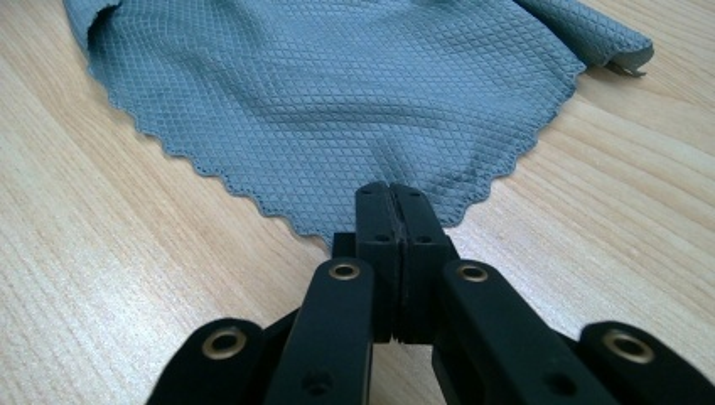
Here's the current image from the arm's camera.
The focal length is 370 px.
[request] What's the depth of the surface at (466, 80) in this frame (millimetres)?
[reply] About 140 millimetres.
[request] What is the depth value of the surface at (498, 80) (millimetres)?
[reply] Depth: 140 millimetres.
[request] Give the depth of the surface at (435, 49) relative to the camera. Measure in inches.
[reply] I'd say 5.9 inches.
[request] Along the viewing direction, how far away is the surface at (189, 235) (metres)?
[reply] Looks like 0.112 metres.
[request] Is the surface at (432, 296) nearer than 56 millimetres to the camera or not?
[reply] No.
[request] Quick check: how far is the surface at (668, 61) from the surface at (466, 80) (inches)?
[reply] My estimate is 3.7 inches.
